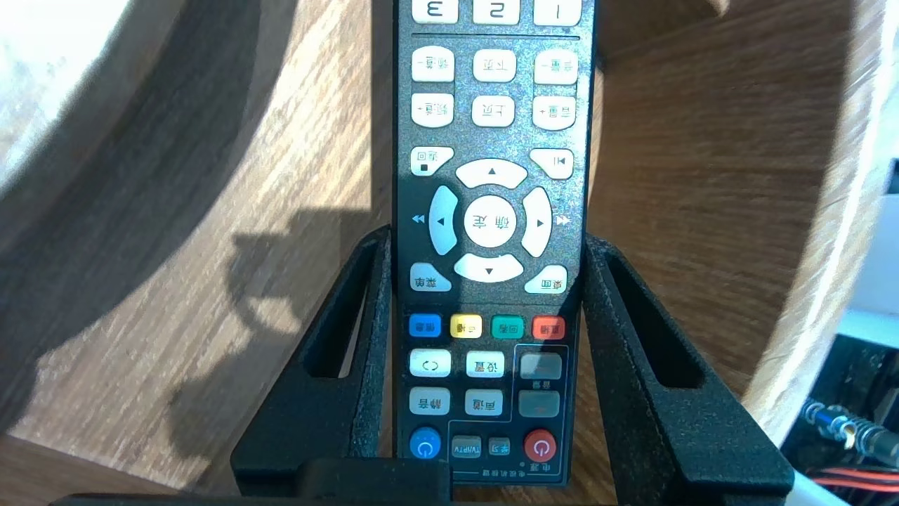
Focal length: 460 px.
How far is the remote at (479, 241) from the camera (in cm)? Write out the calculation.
Actual size: about 4.4 cm
Endpoints: (393, 241), (582, 242)
Apparent size = sqrt((582 - 393)^2 + (242 - 241)^2) = 189 px
Depth = focal length * actual size / apparent size = 460 * 4.4 / 189 = 10.7 cm
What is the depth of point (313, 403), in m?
0.07
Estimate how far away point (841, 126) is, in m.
0.11
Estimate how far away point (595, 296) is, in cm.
9.9
